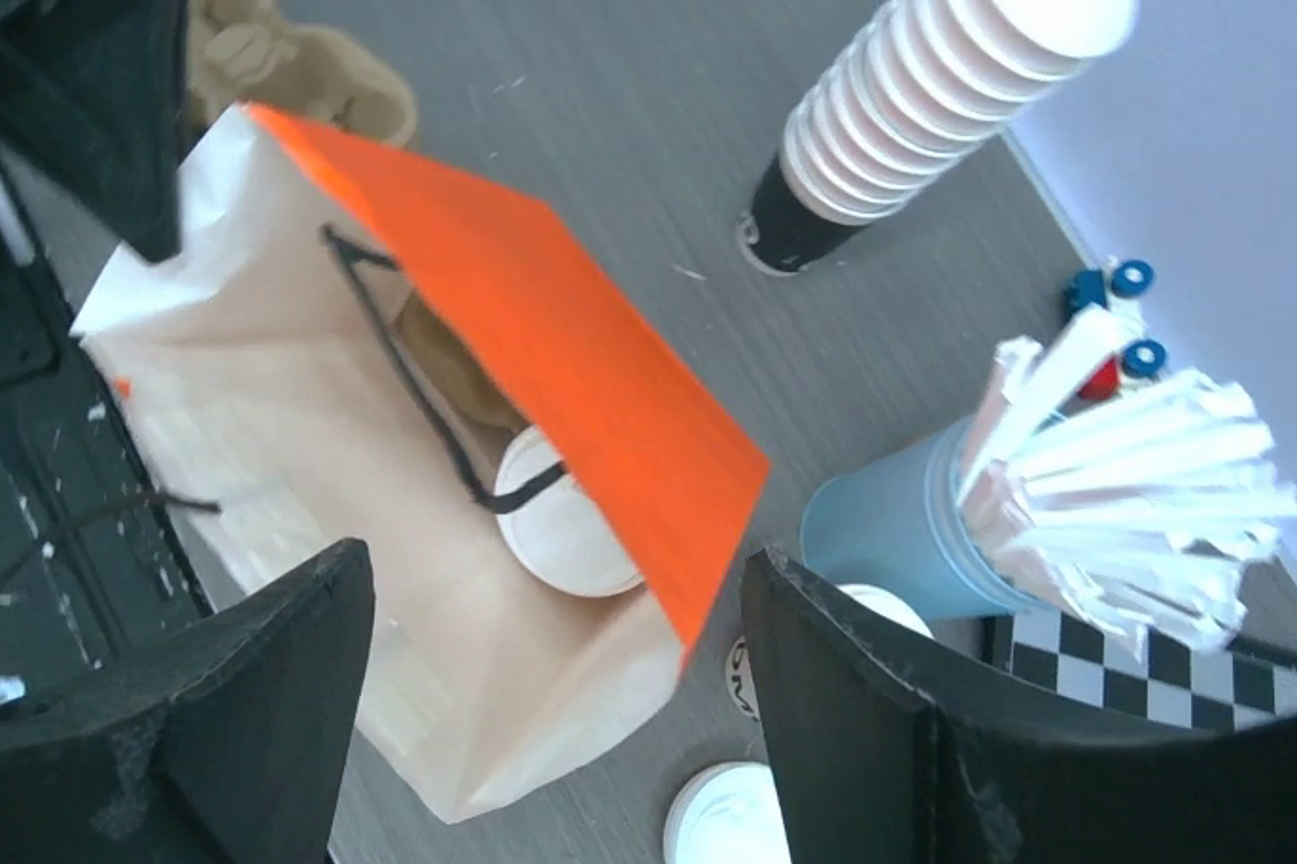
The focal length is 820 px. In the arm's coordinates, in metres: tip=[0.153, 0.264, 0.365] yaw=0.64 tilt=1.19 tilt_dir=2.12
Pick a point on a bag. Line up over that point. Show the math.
Bag: at (518, 675)
Going straight down, the gripper lands at: (456, 653)
Offset right in the picture: about 0.028 m
Offset up in the picture: about -0.009 m
Picture right, in the arm's axes = (cos(yaw), sin(yaw)) = (cos(0.64), sin(0.64)) = (0.802, 0.597)
Picture up, in the arm's axes = (-sin(yaw), cos(yaw)) = (-0.597, 0.802)
Move = offset right * picture right + offset up * picture up = 0.028 * (0.802, 0.597) + (-0.009) * (-0.597, 0.802) = (0.028, 0.009) m
Target = tip + move = (0.153, 0.264) + (0.028, 0.009) = (0.181, 0.273) m
Length of the move = sqrt(0.028^2 + 0.009^2) = 0.029 m
Already lined up (within 0.02 m)? 0.029 >= 0.02, so no
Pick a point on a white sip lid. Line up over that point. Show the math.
White sip lid: at (562, 543)
Going straight down, the gripper lands at: (456, 653)
Offset right in the picture: about 0.054 m
Offset up in the picture: about 0.057 m
Picture right, in the arm's axes = (cos(yaw), sin(yaw)) = (cos(0.64), sin(0.64)) = (0.802, 0.597)
Picture up, in the arm's axes = (-sin(yaw), cos(yaw)) = (-0.597, 0.802)
Move = offset right * picture right + offset up * picture up = 0.054 * (0.802, 0.597) + 0.057 * (-0.597, 0.802) = (0.009, 0.078) m
Target = tip + move = (0.153, 0.264) + (0.009, 0.078) = (0.162, 0.342) m
Length of the move = sqrt(0.009^2 + 0.078^2) = 0.079 m
Already lined up (within 0.02 m)? 0.079 >= 0.02, so no
